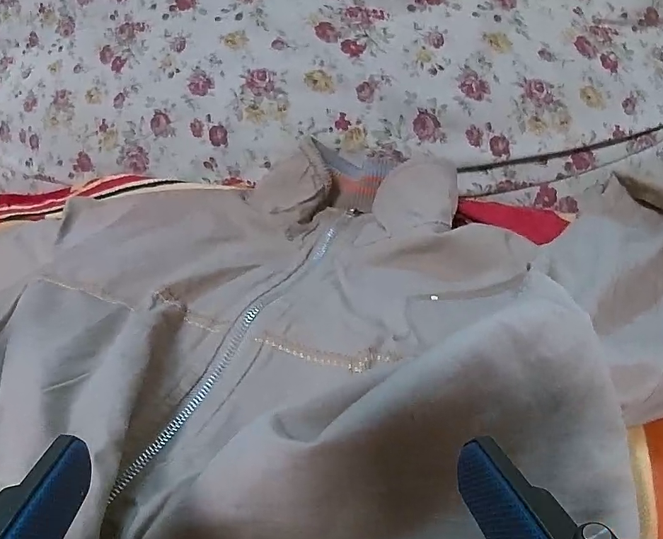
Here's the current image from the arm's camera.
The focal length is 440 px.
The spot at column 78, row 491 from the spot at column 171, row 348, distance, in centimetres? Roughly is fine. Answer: Around 14 cm, point to point.
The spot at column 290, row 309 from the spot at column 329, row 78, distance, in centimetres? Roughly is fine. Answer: Around 24 cm, point to point.
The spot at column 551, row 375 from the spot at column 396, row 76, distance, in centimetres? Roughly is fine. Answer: Around 31 cm, point to point.
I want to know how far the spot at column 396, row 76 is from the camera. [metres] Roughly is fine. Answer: Around 0.37 m.
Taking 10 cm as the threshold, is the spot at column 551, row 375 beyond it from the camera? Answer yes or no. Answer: yes
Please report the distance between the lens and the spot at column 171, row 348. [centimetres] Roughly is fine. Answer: 23 cm or so.
